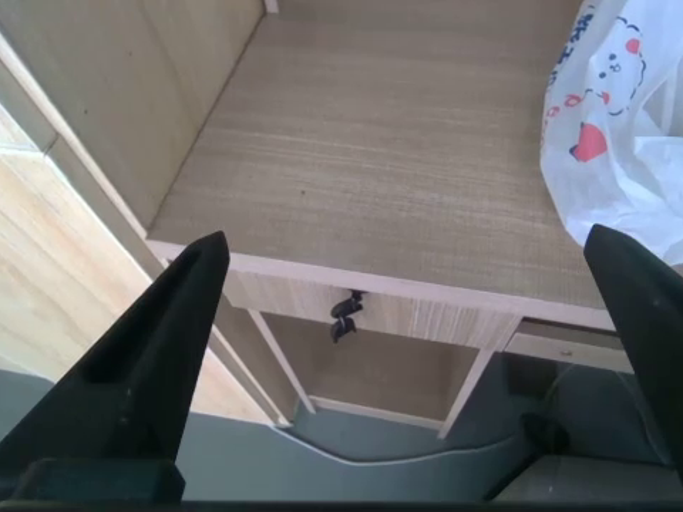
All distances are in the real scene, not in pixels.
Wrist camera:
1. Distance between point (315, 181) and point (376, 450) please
It's about 26.3 in.
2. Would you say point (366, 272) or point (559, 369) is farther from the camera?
I think point (559, 369).
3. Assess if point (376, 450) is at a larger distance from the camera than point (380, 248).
yes
